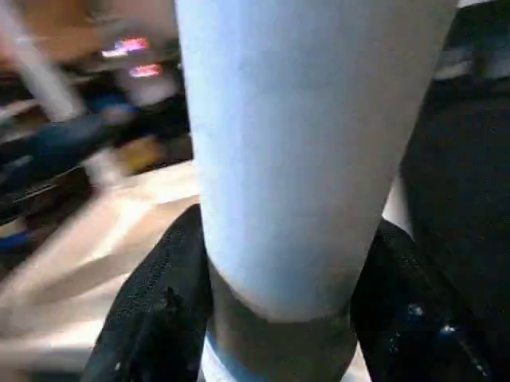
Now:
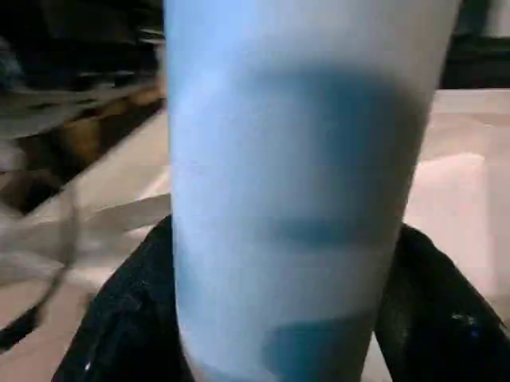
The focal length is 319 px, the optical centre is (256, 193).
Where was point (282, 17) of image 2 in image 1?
out of view
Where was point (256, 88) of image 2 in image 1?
out of view
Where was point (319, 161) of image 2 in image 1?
out of view
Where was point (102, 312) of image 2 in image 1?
on the gripper
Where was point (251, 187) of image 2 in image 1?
out of view
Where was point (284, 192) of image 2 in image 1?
out of view
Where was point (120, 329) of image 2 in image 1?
on the gripper
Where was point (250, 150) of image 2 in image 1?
out of view
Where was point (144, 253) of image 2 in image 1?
on the gripper
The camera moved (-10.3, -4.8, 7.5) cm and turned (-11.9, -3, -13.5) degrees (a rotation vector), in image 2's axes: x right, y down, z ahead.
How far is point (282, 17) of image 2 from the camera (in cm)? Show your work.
Same point in image 1: out of view, so can't triangulate
Depth by eye: about 4.4 cm
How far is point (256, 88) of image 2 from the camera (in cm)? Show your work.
Same point in image 1: out of view, so can't triangulate
Depth by eye: about 4.8 cm
